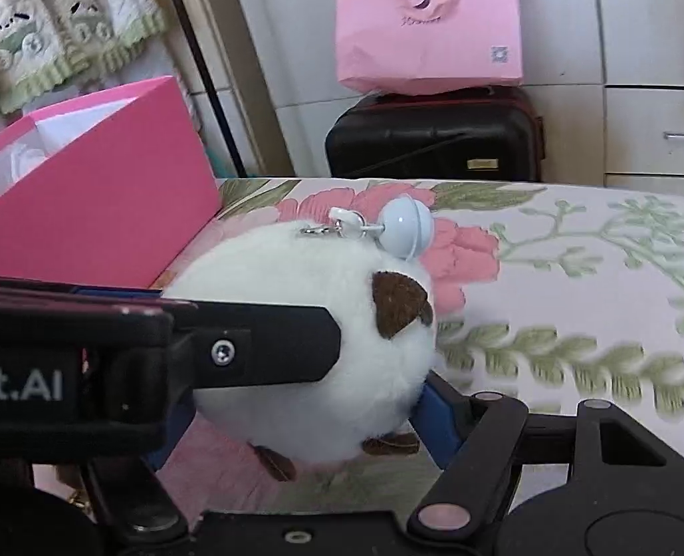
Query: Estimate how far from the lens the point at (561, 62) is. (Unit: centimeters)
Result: Maybe 78.7 centimeters.
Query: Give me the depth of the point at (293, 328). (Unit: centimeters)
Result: It's 10.5 centimeters away.
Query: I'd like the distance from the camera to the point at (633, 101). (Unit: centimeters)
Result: Roughly 78.0 centimeters from the viewpoint.
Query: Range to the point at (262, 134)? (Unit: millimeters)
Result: Roughly 1290 millimeters from the viewpoint.
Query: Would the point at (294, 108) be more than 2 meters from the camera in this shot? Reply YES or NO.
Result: NO
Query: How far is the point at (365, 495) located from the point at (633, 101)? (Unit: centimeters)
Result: ~91.5 centimeters
